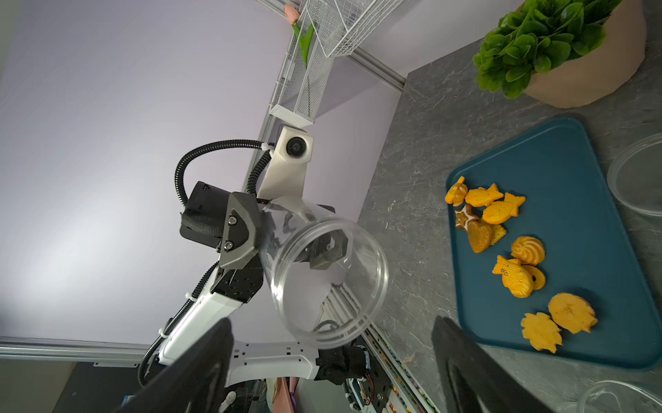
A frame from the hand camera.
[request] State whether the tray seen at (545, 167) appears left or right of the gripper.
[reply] Right
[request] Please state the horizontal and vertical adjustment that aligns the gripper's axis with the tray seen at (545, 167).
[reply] 32.4 cm to the right, then 2.8 cm down
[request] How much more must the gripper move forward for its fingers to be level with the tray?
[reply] Around 28.0 cm
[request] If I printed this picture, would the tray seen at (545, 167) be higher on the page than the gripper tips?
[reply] Yes
